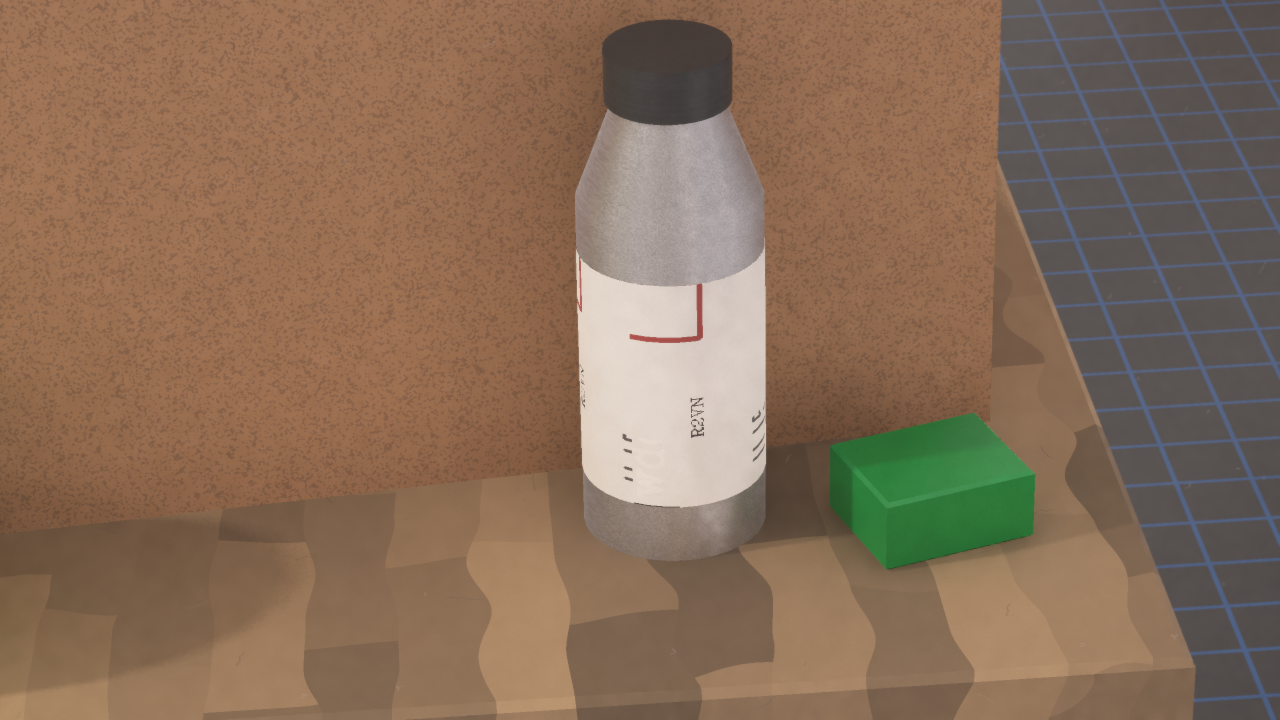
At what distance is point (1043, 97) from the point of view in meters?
3.382

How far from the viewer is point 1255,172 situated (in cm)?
324.8

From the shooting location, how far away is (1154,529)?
9.046ft

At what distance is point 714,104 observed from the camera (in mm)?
900

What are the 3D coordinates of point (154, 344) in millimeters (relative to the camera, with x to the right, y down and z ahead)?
(-117, -4, 946)

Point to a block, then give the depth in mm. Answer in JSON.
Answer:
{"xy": [931, 490], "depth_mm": 936}

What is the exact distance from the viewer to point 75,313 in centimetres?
93.8

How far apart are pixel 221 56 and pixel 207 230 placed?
45 millimetres

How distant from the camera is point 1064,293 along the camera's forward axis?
10.065ft

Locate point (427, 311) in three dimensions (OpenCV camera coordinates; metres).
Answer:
(-0.052, -0.012, 0.956)

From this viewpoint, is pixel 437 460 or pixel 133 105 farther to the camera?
pixel 437 460

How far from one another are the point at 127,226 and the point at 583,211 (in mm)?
109

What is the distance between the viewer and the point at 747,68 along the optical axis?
0.941 m

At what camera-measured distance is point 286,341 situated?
95.2 centimetres

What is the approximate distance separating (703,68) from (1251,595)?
1845 millimetres

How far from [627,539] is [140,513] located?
0.122m
